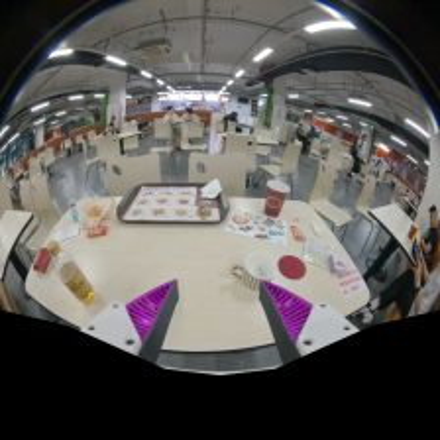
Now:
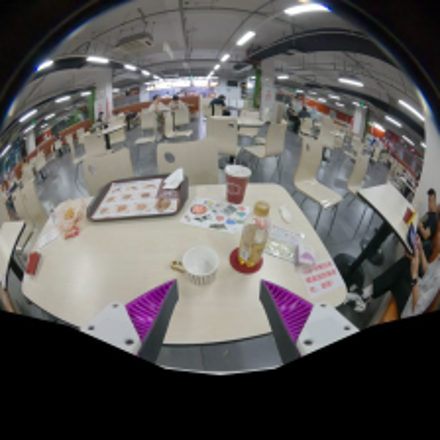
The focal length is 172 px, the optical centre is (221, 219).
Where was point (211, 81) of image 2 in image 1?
[222, 96]
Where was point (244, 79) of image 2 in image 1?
[255, 96]
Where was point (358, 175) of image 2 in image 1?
[366, 196]
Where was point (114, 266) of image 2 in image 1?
[159, 271]
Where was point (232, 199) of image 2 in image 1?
[270, 212]
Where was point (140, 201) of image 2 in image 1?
[178, 207]
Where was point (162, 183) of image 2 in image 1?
[198, 192]
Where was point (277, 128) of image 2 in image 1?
[293, 148]
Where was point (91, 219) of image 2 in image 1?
[121, 219]
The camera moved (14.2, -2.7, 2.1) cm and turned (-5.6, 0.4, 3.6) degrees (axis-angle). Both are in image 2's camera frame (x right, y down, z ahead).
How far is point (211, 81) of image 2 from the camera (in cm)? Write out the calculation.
Same point in image 1: (222, 96)
Lens distortion: too large to triangulate
Depth by eye ≈ 548.1 cm
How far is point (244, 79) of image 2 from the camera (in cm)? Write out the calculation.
Same point in image 1: (255, 96)
Lens distortion: too large to triangulate
Depth by eye ≈ 550.5 cm
